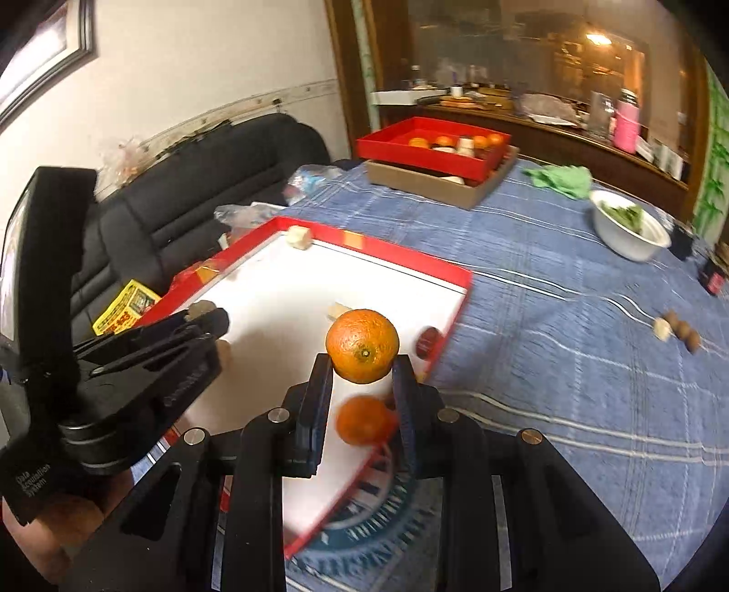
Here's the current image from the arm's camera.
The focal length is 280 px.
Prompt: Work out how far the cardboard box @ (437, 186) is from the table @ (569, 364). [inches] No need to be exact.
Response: 12in

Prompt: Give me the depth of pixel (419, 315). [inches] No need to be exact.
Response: 9in

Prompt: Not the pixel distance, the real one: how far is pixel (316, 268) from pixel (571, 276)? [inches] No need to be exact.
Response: 11in

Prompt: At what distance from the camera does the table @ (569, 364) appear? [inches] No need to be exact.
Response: 7in

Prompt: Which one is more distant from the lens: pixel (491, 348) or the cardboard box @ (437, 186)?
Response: the cardboard box @ (437, 186)

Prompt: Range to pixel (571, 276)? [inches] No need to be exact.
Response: 10in

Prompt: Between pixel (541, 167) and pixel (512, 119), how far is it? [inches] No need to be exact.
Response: 12in

